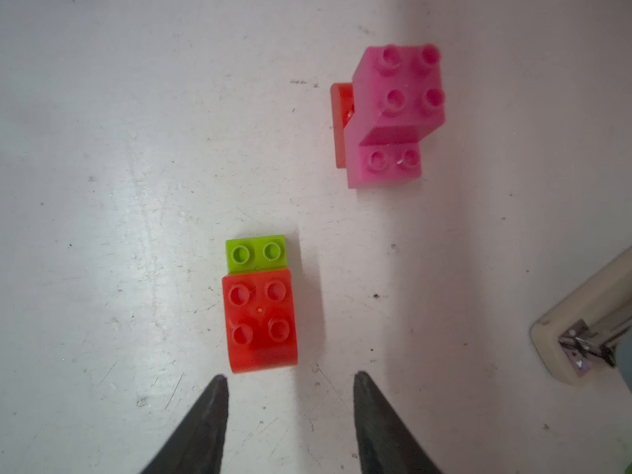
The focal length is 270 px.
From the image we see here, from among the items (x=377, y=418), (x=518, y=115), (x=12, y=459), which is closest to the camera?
(x=377, y=418)

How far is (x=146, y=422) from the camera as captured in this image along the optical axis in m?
0.144

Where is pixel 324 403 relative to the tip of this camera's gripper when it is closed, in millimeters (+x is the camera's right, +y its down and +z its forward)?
(12, 44, 67)

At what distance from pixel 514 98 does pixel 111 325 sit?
0.940 feet

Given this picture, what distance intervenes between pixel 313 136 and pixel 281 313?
0.330 feet

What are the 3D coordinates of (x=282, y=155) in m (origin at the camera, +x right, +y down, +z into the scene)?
(-0.021, -0.046, 0.161)

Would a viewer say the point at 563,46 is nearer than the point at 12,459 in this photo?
No

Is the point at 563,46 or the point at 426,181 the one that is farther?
the point at 563,46

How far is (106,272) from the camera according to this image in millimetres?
142

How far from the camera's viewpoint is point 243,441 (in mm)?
153

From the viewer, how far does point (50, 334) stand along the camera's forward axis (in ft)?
0.446

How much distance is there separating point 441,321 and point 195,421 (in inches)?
6.10

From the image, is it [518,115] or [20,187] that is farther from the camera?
[518,115]

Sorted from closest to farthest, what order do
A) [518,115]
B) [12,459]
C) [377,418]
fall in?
[377,418] < [12,459] < [518,115]

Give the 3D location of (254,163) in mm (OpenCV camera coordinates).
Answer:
(-37, -41, 158)

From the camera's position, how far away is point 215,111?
0.154 metres

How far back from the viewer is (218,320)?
152 mm

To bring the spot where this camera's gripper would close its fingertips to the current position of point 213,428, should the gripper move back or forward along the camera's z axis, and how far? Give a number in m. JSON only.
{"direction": "back", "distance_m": 0.021}

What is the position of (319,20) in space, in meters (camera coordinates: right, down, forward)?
(0.002, -0.127, 0.167)

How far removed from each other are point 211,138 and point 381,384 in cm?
17.5

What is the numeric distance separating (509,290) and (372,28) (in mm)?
182

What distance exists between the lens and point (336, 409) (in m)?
0.163

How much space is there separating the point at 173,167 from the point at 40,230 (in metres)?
0.079

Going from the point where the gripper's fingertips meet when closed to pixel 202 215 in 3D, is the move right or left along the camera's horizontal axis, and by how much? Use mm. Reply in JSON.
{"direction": "left", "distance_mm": 60}

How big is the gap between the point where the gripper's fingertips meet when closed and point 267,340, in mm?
34

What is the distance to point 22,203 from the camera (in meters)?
0.135

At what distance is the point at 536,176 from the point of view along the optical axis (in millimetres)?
191
